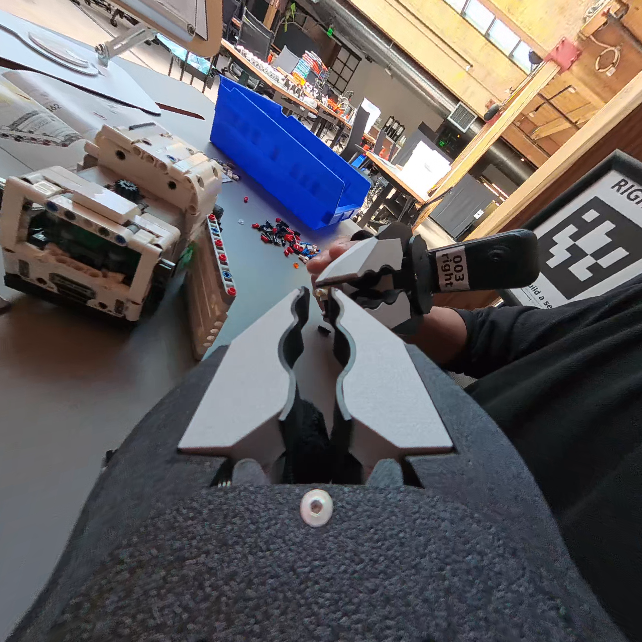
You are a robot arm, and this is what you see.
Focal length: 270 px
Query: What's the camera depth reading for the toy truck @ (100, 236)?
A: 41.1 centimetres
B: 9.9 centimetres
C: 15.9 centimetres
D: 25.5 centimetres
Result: C
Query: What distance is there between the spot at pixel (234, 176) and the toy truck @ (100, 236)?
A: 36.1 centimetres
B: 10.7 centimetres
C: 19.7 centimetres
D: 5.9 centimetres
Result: A
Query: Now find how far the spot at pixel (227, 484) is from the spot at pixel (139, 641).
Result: 2.5 centimetres
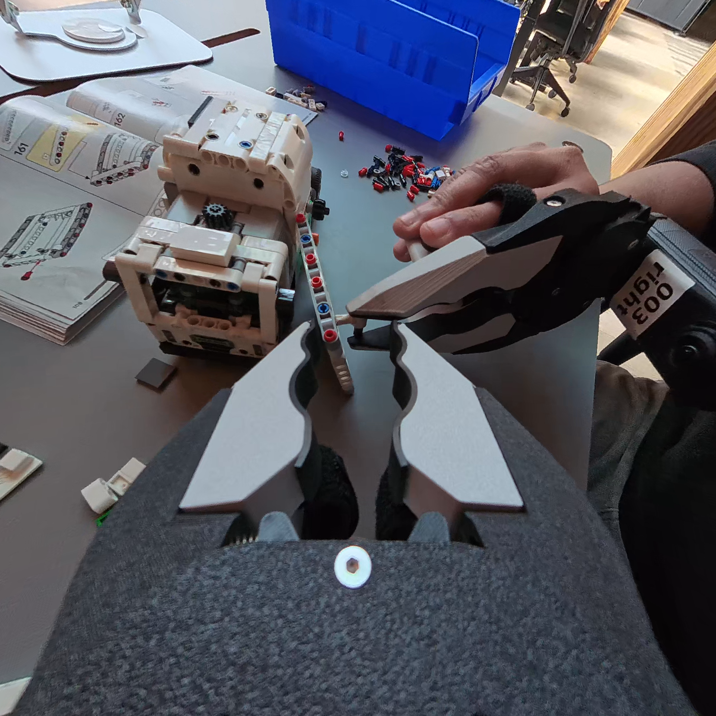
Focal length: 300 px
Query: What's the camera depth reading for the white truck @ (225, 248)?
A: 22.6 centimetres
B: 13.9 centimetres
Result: B
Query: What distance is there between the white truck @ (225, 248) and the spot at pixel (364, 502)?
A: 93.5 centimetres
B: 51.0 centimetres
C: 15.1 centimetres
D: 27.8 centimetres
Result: C
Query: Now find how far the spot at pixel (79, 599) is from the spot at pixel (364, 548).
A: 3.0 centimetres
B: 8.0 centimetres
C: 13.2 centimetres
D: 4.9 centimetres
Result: D
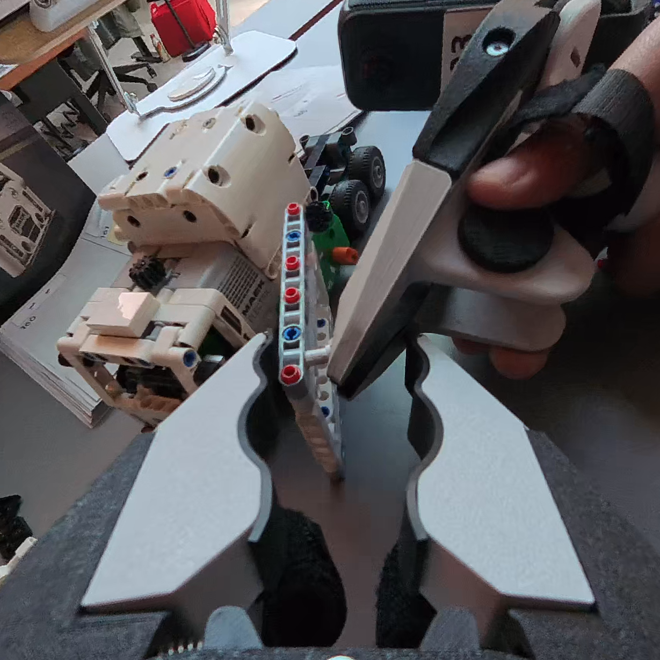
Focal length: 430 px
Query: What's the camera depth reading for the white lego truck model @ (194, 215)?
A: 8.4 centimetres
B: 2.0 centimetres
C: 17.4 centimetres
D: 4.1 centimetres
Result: C
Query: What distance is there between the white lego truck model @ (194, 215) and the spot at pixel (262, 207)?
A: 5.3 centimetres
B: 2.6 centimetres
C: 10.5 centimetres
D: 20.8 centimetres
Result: B
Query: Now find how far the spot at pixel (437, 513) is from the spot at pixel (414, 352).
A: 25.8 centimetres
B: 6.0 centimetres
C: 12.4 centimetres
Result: B
